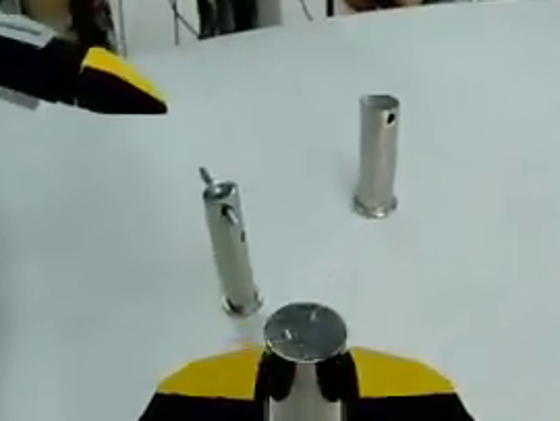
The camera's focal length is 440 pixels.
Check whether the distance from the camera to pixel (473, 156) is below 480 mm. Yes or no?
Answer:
Yes
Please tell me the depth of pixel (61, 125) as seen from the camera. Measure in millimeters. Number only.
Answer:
367
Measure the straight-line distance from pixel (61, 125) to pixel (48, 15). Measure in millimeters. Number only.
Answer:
4523
